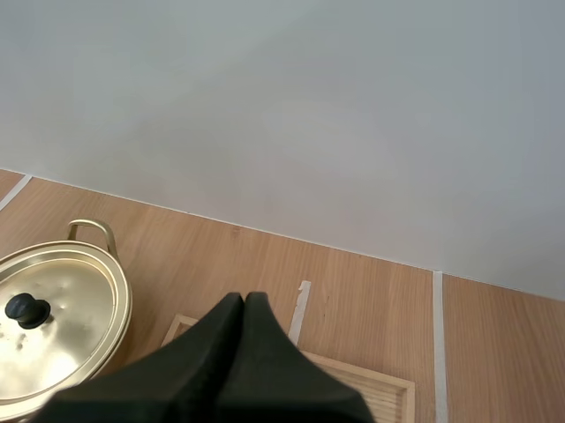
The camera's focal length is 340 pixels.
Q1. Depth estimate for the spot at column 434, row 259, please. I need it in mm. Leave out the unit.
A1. 431

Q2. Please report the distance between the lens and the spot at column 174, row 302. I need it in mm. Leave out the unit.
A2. 410

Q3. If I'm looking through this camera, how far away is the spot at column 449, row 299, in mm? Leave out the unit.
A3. 425

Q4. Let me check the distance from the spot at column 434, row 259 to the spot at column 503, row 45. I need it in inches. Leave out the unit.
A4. 10.6

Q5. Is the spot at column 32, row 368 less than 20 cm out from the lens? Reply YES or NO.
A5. NO

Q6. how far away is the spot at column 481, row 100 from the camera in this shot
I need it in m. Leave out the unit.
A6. 0.262

